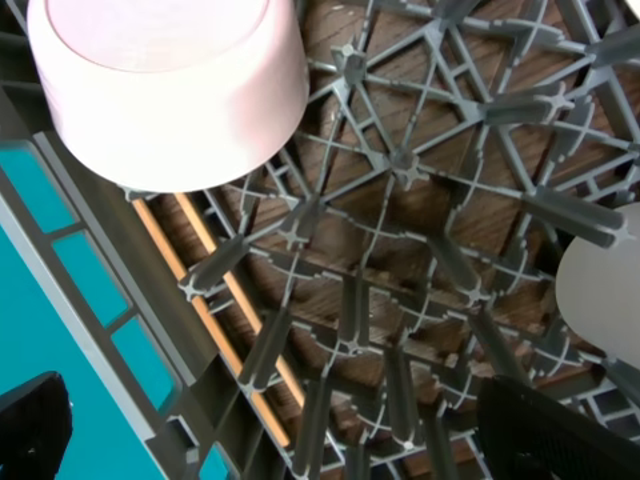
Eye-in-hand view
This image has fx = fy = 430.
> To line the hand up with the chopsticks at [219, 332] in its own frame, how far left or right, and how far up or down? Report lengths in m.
left by 0.035 m, down by 0.095 m
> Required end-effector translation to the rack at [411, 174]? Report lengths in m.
right by 0.069 m, up by 0.010 m, forward by 0.140 m
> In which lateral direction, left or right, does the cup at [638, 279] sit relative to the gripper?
right
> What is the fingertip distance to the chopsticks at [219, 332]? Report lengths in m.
0.181 m
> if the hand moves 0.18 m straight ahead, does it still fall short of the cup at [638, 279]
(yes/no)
no
